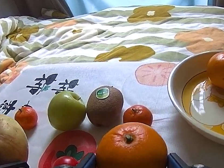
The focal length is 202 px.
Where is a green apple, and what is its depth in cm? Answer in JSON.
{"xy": [66, 111], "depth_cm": 25.3}
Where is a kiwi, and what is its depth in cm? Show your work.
Pixel: (104, 106)
Opposite edges: (101, 126), (108, 85)
Span in the image = √((108 - 101)² + (126 - 85)²) = 42 px
Actual span ≈ 5.8 cm
Distance from the camera = focal length × actual span / span in the image = 202 × 5.8 / 42 = 27.9 cm
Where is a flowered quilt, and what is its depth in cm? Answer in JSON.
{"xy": [100, 32], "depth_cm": 102.8}
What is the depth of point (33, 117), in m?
0.288
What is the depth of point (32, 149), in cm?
26.0
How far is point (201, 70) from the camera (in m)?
0.314
